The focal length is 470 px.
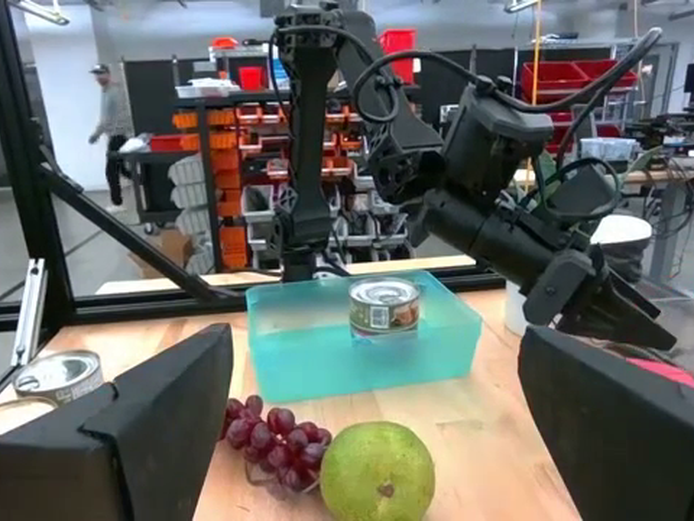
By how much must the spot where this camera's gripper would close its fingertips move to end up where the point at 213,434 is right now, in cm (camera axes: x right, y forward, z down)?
(-3.3, -1.7, 1.6)

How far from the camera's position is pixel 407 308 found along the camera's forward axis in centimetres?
53.2

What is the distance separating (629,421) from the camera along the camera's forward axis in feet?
0.236

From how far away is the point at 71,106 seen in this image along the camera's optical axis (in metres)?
4.333

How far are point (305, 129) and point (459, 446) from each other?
0.415 m

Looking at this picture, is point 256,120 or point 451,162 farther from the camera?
point 256,120

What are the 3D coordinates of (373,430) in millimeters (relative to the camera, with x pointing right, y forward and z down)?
(18, 328, 119)

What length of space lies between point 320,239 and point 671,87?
18.177 feet

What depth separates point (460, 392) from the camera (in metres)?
0.491

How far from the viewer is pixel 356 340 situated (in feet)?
1.564

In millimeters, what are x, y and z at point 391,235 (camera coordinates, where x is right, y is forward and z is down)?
(218, 2368, -126)

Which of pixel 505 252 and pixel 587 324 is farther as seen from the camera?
pixel 505 252

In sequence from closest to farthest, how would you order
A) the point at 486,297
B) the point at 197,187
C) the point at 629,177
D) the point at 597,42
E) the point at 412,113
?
1. the point at 412,113
2. the point at 486,297
3. the point at 629,177
4. the point at 197,187
5. the point at 597,42

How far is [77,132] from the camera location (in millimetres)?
4407

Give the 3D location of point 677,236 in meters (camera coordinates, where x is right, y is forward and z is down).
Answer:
(1.821, 2.635, -0.131)

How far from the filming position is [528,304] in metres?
0.331

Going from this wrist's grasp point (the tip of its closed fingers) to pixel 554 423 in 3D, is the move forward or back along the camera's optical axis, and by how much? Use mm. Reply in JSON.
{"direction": "back", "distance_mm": 18}

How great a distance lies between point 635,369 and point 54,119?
5.316 meters

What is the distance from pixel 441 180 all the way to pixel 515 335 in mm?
296

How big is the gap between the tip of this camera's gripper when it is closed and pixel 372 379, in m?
0.401

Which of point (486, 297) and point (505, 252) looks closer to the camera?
point (505, 252)

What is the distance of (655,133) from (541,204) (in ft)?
10.599

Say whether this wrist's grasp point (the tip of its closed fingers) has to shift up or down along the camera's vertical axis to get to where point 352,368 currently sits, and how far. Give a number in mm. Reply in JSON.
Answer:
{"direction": "down", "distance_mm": 93}

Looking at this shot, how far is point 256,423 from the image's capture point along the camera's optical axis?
15.23 inches

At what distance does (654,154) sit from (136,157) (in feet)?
10.579

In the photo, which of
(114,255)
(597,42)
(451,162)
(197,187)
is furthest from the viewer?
(597,42)

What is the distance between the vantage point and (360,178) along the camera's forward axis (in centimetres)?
223.4
